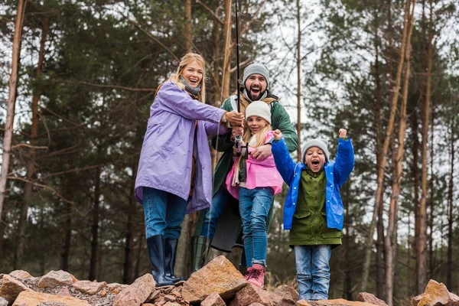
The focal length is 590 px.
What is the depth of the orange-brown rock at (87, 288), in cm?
473.0
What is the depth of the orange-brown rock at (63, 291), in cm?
462.5
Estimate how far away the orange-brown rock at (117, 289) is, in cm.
483.6
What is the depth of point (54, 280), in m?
4.77
